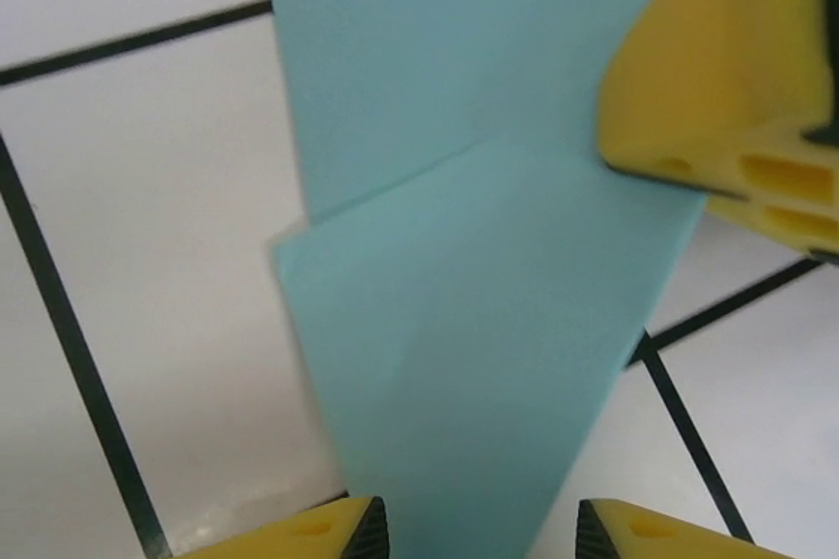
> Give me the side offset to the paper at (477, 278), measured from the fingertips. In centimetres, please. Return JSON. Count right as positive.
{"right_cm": -0.1}
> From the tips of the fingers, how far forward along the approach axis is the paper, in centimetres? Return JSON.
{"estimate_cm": 4.2}
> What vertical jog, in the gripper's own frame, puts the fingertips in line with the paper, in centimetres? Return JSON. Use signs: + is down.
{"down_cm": -2.5}
